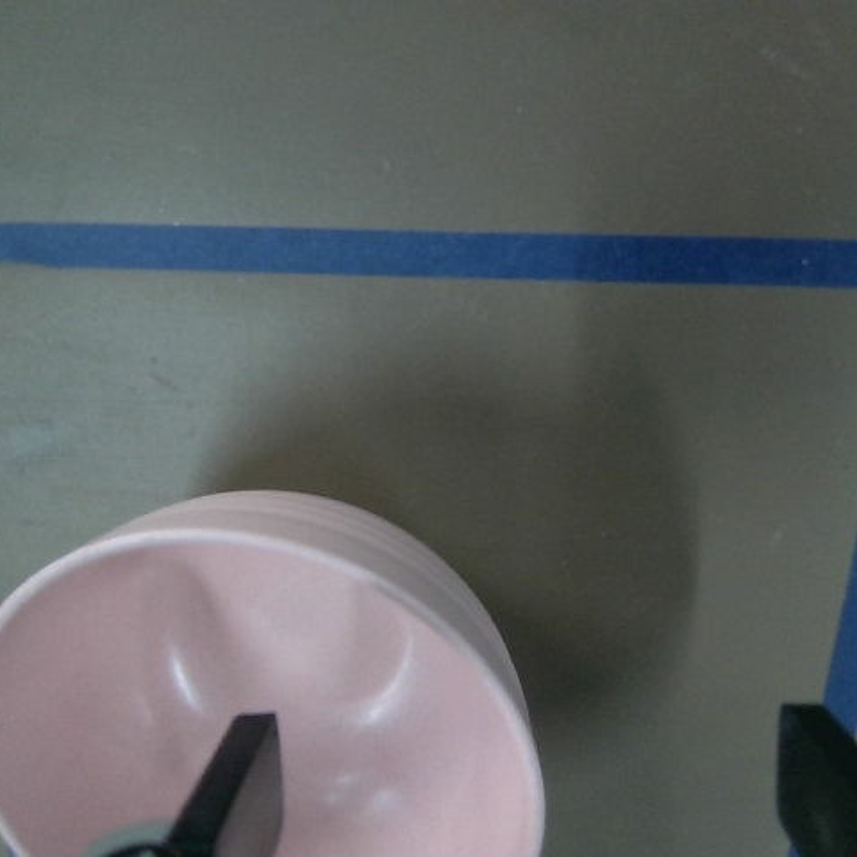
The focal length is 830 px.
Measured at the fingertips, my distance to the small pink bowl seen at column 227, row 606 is 8.8 cm.
